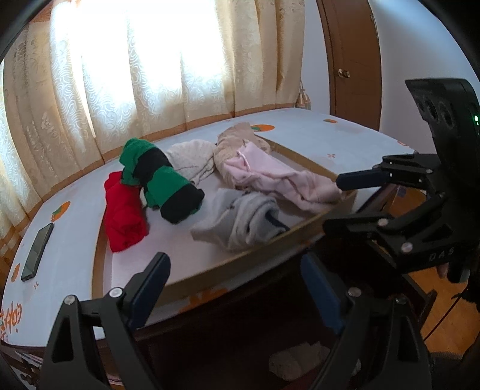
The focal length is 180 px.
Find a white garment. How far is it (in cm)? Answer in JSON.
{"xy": [190, 159], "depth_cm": 26.6}
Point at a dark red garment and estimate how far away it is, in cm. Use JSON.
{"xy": [124, 221], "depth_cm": 18.1}
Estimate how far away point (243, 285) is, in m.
0.149
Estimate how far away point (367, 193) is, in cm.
21.5
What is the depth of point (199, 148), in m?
0.283
